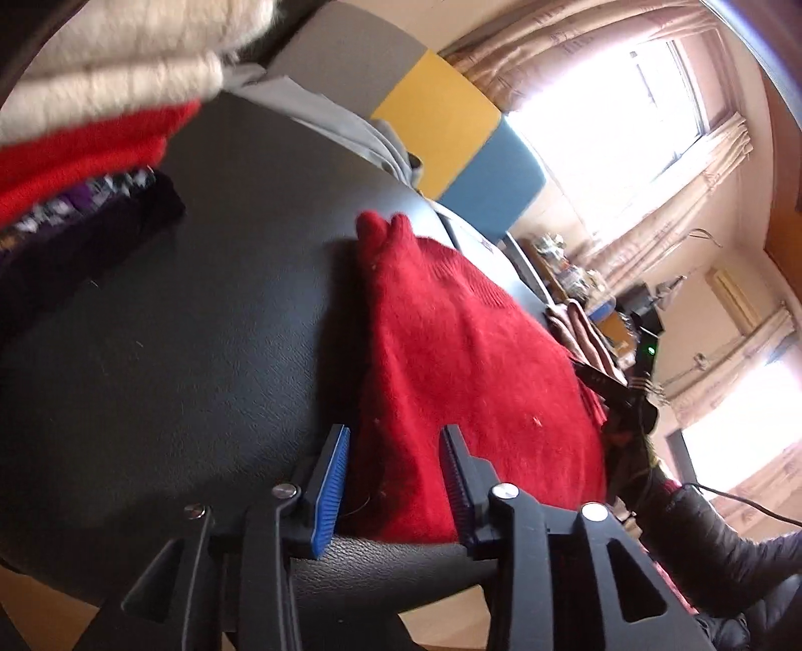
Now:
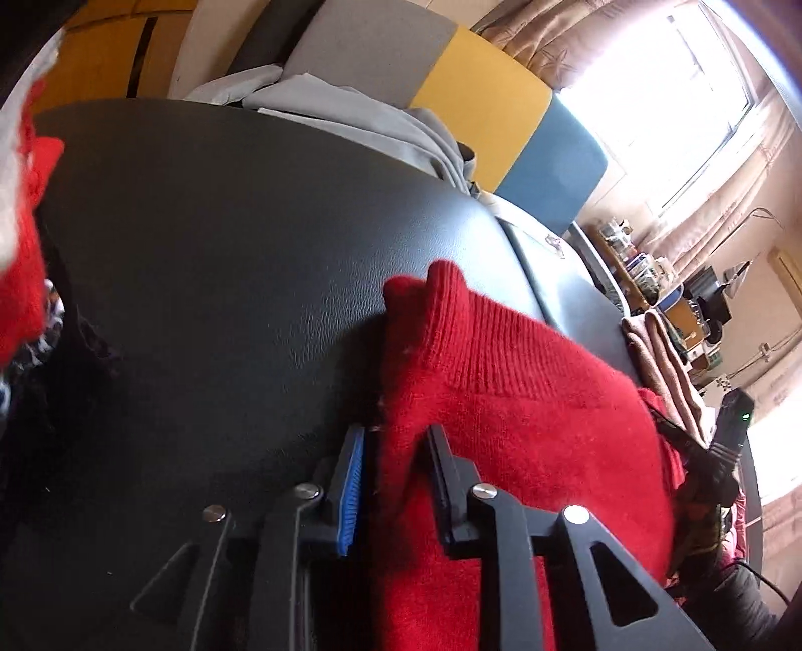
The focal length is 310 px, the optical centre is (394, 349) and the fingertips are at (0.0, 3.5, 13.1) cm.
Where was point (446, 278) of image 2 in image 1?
[405, 224]
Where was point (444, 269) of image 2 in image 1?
[402, 218]
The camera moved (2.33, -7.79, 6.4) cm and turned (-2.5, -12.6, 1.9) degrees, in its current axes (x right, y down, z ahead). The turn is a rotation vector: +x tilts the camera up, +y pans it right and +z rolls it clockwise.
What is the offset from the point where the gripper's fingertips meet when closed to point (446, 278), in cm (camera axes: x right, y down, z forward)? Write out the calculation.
In image 1: (405, 224)
Lens distortion: too large to triangulate
Estimated depth: about 15.8 cm
Right of the camera: about 2.7 cm
Down from the camera: about -3.8 cm
Offset = (right, down, depth) - fingertips = (2.7, -3.8, 15.8) - (0.0, 3.5, 13.1) = (2.7, -7.3, 2.7) cm
Between the fingers? no
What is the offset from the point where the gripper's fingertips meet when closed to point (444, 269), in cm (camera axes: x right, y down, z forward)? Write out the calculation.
In image 1: (402, 218)
Lens distortion: too large to triangulate
Estimated depth: about 16.2 cm
Right of the camera: about 2.7 cm
Down from the camera: about -4.4 cm
Offset = (right, down, depth) - fingertips = (2.7, -4.4, 16.2) - (0.0, 3.5, 13.1) = (2.7, -7.9, 3.1) cm
Between the fingers? no
